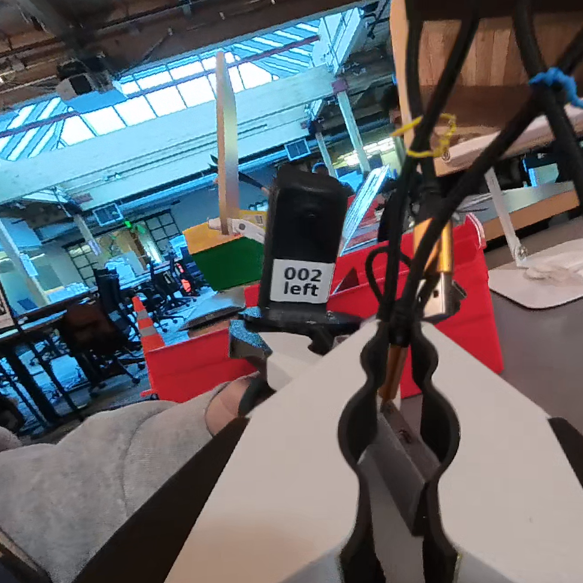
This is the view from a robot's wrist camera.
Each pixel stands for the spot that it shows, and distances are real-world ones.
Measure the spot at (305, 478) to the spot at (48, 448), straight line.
approx. 348 millimetres
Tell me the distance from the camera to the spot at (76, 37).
approx. 5719 millimetres
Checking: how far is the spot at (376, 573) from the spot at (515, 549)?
approx. 172 millimetres
